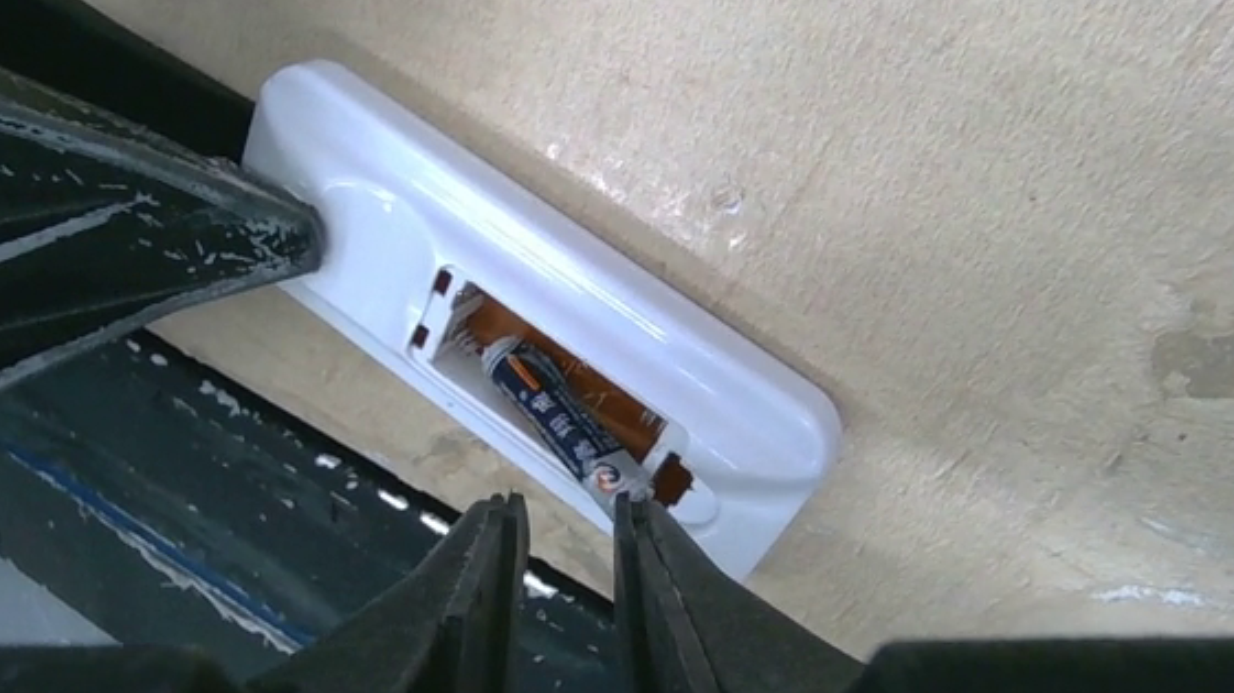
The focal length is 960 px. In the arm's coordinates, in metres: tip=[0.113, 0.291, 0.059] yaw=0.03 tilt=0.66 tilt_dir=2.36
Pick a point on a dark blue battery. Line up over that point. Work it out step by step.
Dark blue battery: pixel (520, 368)
Where the gripper would land: (648, 432)
Gap right in the image ≈ -0.026 m
Gap up in the image ≈ 0.008 m
Image right, in the arm's axes = (cos(yaw), sin(yaw)) = (cos(0.03), sin(0.03)) = (1.000, 0.030)
Image up, in the arm's axes = (-sin(yaw), cos(yaw)) = (-0.030, 1.000)
Move = gap right · image right + gap up · image up = -0.026 · (1.000, 0.030) + 0.008 · (-0.030, 1.000) = (-0.026, 0.007) m
Target = tip + move = (0.113, 0.291) + (-0.026, 0.007) = (0.087, 0.298) m
Length of the move = √((-0.026)² + 0.007²) = 0.027 m
Lined up already (within 0.02 m)? 0.027 ≥ 0.02, so no
